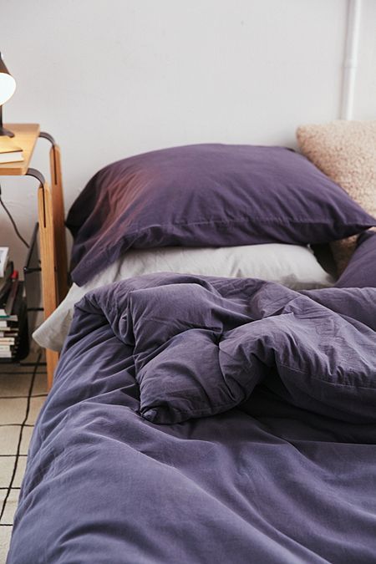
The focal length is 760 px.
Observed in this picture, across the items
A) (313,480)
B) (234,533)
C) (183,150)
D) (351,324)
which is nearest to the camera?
(234,533)

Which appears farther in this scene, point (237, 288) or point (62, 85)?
point (62, 85)

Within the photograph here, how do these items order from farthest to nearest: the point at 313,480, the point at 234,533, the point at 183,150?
the point at 183,150 → the point at 313,480 → the point at 234,533

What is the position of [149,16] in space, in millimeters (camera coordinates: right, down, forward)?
(-109, -748, 2127)

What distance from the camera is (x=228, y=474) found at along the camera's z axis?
1.08 meters

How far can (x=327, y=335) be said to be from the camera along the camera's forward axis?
1.27 m

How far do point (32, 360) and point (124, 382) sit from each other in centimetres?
98

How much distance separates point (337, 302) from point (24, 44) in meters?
1.26

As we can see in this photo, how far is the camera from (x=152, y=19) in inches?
84.0

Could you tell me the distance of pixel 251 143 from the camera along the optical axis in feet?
7.52

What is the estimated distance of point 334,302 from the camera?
140cm

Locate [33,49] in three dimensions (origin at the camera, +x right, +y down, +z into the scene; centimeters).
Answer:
(-44, -66, 214)

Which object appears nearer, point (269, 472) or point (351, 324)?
point (269, 472)

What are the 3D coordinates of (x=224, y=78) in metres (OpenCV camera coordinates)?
(0.11, -0.60, 2.21)

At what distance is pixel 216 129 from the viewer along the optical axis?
226 cm

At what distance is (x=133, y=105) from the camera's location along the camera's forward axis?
7.25ft

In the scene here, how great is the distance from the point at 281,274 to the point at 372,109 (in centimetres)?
82

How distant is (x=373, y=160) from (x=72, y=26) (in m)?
0.92

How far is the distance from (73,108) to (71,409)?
3.92ft

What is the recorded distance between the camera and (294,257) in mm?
1785

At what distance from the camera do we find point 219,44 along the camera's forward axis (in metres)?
2.17

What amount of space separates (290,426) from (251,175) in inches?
30.7

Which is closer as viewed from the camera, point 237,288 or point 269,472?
point 269,472
